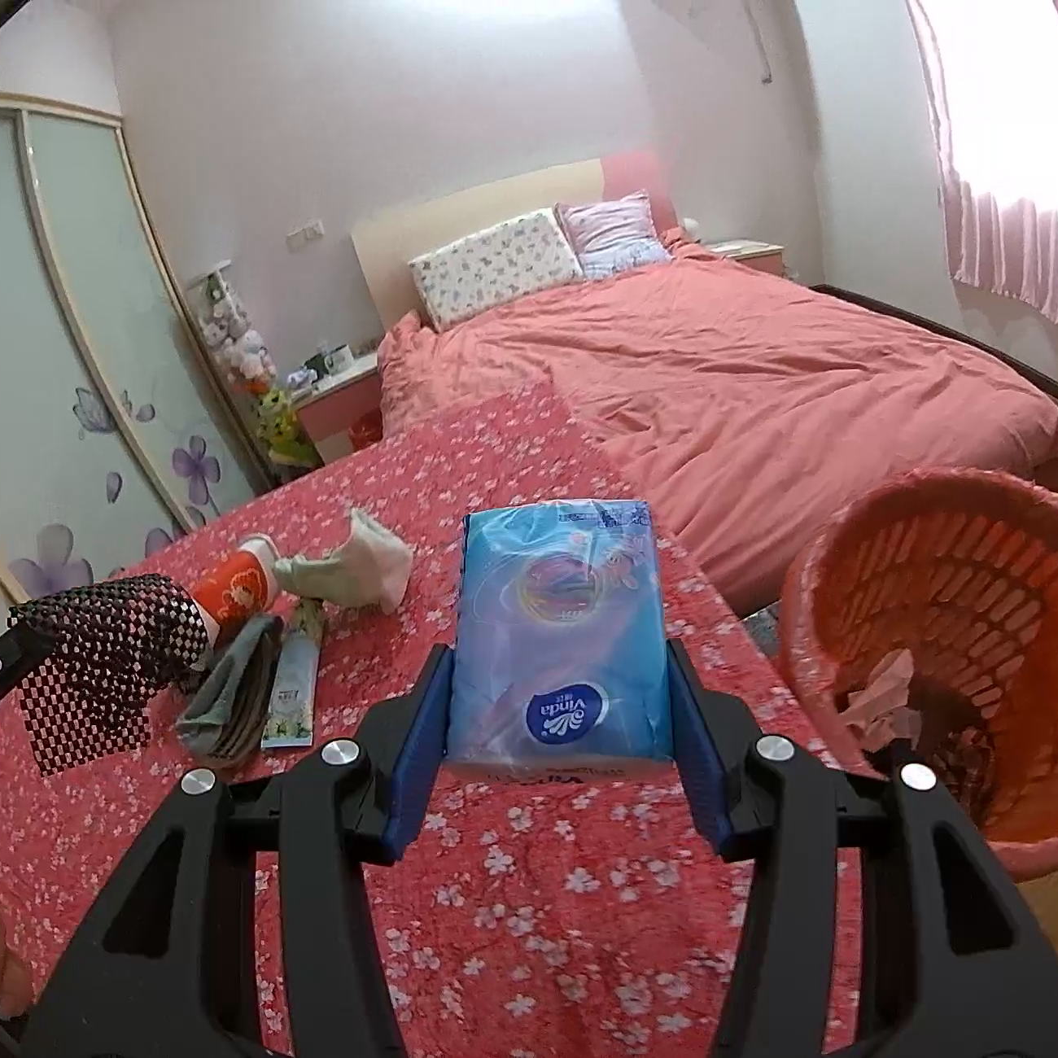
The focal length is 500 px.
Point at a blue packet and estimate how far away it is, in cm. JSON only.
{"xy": [558, 677], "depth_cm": 10.4}
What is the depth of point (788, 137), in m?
2.025
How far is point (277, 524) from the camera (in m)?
0.445
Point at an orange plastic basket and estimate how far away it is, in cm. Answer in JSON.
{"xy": [947, 578], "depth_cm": 32.3}
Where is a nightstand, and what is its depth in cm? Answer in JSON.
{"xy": [757, 255], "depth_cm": 204.6}
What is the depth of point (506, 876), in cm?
16.9
